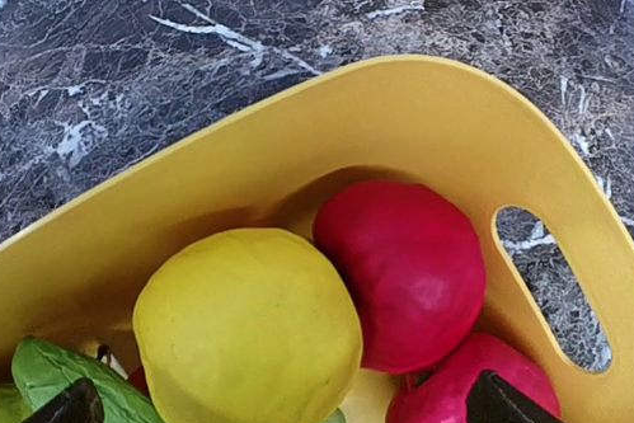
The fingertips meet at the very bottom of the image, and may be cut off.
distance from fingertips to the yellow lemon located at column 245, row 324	2.7 cm.
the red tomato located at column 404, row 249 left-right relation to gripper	Right.
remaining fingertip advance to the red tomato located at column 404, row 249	6.0 cm.
